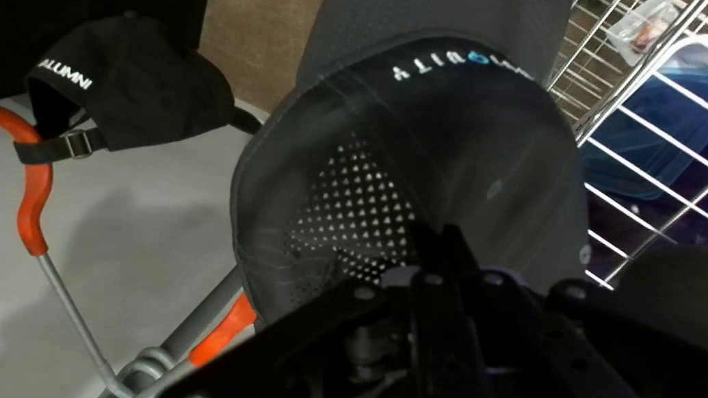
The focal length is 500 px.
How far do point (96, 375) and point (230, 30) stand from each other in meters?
1.032

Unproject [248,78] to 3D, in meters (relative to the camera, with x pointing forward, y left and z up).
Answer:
(1.464, 0.306, 0.350)

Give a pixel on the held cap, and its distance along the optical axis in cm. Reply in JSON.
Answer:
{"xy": [494, 146], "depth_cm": 17.7}

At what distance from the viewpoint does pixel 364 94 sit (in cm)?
17.9

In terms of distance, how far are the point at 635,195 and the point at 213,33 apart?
123.7cm

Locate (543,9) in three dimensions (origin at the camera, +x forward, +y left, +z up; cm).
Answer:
(22.6, -8.4, 8.4)

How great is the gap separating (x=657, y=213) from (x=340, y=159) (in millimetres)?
461

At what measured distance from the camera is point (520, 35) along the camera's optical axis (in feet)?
0.729

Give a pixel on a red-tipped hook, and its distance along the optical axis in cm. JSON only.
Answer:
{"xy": [222, 332], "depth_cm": 35.5}

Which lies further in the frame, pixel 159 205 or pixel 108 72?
pixel 159 205

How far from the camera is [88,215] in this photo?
0.920m

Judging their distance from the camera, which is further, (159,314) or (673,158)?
(159,314)

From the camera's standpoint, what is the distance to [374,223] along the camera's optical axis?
17.2 centimetres

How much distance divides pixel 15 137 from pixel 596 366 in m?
0.449

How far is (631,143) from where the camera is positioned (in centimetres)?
54.3

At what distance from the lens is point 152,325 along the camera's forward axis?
2.536ft

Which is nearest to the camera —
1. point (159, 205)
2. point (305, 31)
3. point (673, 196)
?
point (673, 196)

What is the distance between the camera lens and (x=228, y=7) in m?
1.392

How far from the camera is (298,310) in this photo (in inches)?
4.45
